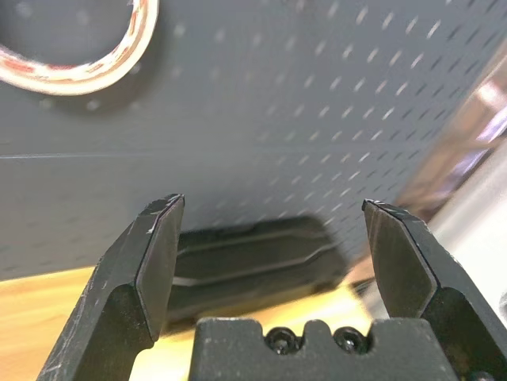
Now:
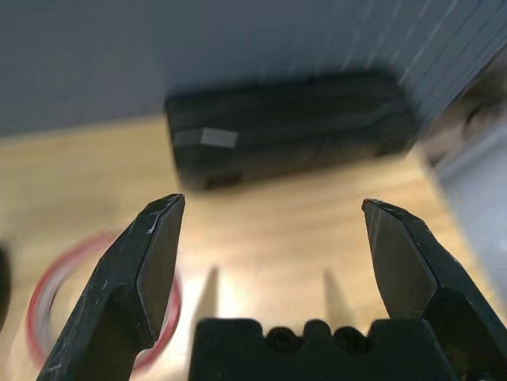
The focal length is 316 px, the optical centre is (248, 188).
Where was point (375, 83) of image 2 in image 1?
[306, 227]
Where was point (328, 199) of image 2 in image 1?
hidden
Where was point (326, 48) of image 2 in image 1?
[267, 200]
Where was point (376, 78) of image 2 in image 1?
[307, 222]
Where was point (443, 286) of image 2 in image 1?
on the gripper
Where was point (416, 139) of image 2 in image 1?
[343, 271]
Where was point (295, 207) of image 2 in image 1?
hidden
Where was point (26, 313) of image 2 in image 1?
out of view
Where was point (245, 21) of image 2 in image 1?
[205, 183]
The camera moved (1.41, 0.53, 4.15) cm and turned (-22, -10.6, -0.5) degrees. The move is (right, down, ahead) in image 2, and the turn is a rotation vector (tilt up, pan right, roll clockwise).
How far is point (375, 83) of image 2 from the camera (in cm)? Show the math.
In image 1: (306, 227)
Lens distortion: small
Corrected for the turn = (306, 227) rotated by (22, 10.6, 0.5) degrees = (373, 103)
Disparity in y = 103 - 83 = 20 px
Pixels from centre = 103 - 188 = -85 px
Depth = (focal length * move down - pixels from centre * move ahead) / disparity = (316 * 0.53 - (-85) * 4.15) / 20 = (167.48 - (-352.75)) / 20 = 520.23 / 20 = 26.0 cm
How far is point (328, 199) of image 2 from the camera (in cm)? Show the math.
In image 1: hidden, so can't triangulate
Depth ~ 24.2 cm
